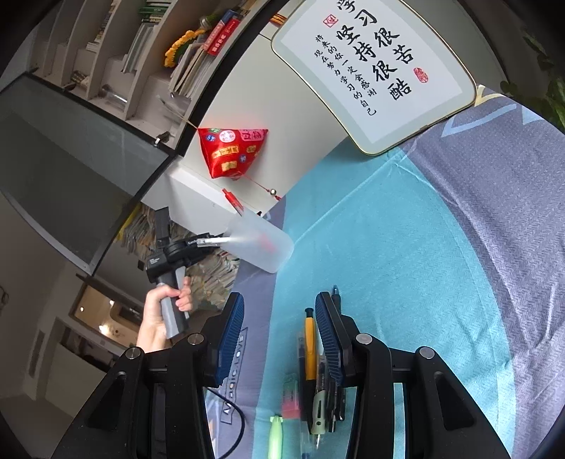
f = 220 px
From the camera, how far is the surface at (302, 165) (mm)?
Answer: about 657 mm
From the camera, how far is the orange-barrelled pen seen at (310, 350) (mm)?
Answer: about 185 mm
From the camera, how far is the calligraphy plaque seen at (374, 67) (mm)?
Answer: about 180 mm
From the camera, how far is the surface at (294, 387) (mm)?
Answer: about 170 mm
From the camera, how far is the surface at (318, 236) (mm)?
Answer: about 293 mm
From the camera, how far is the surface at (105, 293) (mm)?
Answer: about 2611 mm
